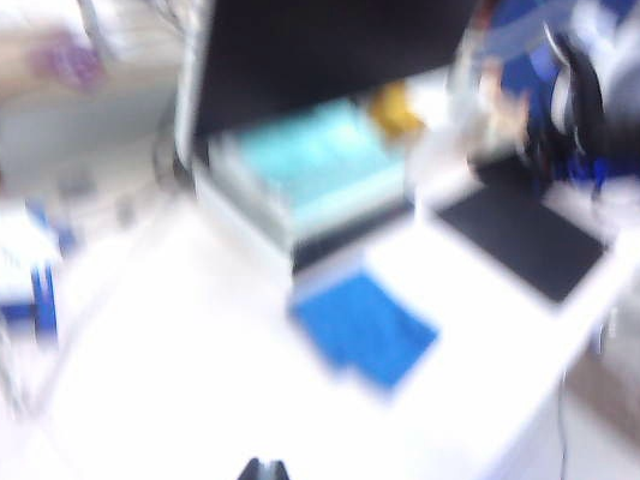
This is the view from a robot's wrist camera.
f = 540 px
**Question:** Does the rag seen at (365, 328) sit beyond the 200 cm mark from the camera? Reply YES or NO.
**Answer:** NO.

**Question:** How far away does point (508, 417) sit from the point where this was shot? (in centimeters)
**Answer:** 66 cm.

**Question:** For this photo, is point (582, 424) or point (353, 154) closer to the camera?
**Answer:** Point (353, 154).

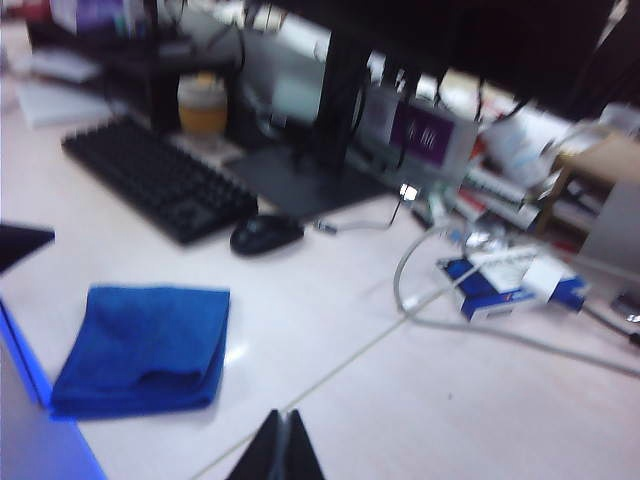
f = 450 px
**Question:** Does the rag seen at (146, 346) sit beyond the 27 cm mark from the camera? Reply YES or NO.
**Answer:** YES.

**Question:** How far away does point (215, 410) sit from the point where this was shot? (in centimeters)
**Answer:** 43 cm.

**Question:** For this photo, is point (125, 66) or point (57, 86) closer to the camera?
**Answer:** Point (125, 66).

